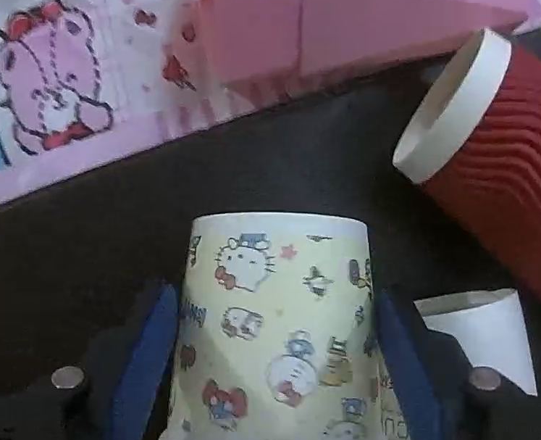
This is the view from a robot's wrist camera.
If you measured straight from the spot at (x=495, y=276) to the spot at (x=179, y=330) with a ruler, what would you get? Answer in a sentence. Between the spot at (x=495, y=276) and the spot at (x=179, y=330), the distance is 13.4 centimeters.
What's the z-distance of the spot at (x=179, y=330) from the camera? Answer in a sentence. From the viewpoint of this photo, the spot at (x=179, y=330) is 12.0 centimeters away.
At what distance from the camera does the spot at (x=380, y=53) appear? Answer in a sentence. The range from the camera to the spot at (x=380, y=53) is 13.7 centimeters.
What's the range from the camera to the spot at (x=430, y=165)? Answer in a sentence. In camera coordinates, the spot at (x=430, y=165) has a depth of 12.9 centimeters.
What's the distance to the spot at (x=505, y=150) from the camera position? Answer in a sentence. The distance between the lens and the spot at (x=505, y=150) is 11.4 centimeters.
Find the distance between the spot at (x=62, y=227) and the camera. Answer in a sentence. The spot at (x=62, y=227) lies at roughly 15.4 centimeters from the camera.
